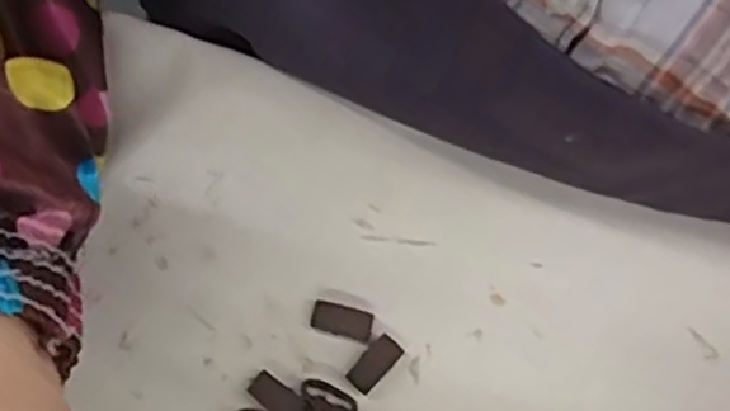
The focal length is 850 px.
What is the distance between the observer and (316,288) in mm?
297

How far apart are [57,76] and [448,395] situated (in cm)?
16.6

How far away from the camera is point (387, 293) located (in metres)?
0.298

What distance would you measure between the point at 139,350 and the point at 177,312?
0.019 metres

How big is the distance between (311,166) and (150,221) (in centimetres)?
6.1

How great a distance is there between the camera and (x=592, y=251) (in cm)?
30.5

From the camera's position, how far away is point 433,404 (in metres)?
0.291

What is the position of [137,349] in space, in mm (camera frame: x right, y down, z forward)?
(-80, 50, 292)

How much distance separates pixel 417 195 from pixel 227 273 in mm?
73

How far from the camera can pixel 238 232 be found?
301 millimetres

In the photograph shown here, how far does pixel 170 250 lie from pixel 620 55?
163mm

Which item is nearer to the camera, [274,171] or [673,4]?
[673,4]

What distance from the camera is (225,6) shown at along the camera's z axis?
0.312 metres

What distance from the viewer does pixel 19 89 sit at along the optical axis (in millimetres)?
203

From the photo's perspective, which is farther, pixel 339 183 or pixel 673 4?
pixel 339 183

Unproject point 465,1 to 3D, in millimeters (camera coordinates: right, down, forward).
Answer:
(28, -58, 245)

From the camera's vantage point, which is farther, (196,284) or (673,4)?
(196,284)

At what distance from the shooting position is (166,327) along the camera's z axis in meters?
0.294

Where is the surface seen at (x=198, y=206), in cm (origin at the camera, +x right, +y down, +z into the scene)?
(-6.0, 0.0, 30.3)

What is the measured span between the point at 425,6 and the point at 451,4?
1.1 centimetres

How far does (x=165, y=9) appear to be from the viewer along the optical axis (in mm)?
324
